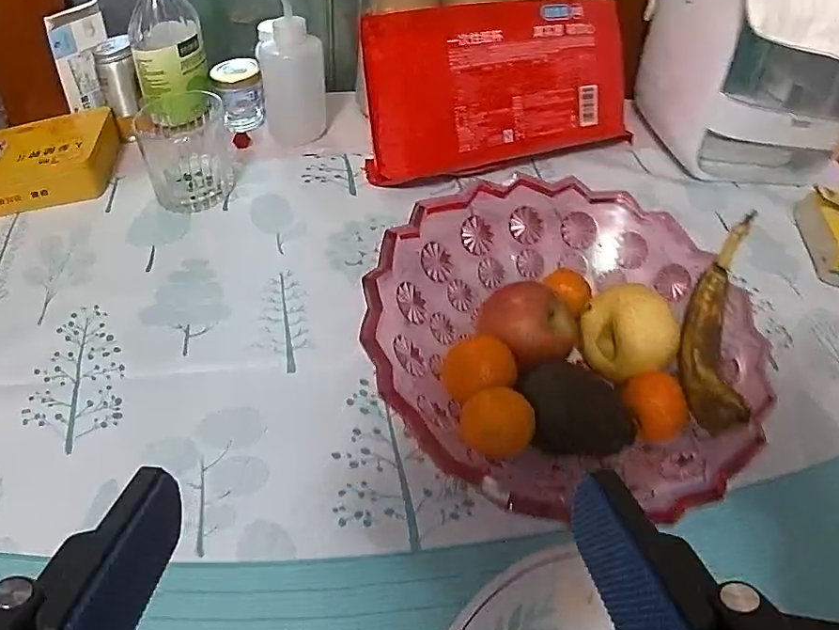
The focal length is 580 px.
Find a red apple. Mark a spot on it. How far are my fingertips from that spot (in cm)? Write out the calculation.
Where the fingertips would meet: at (368, 474), depth: about 13.1 cm
Red apple: at (525, 323), depth: about 35.1 cm
Forward = object depth - fingertip depth = 35.1 - 13.1 = 22.0 cm
Right of the fingertips: about 9.8 cm
Down from the fingertips: about -3.4 cm
Distance = sqrt(forward^2 + right^2 + down^2) = sqrt(22.0^2 + 9.8^2 + (-3.4)^2) = 24.3 cm
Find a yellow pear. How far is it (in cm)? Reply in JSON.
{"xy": [629, 331], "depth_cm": 34.1}
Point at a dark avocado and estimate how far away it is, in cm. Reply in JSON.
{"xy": [576, 407], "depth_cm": 31.4}
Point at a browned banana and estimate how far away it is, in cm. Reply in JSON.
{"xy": [708, 344], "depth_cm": 33.0}
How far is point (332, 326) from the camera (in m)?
0.42
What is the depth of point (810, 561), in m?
0.29
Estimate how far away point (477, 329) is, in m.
0.37
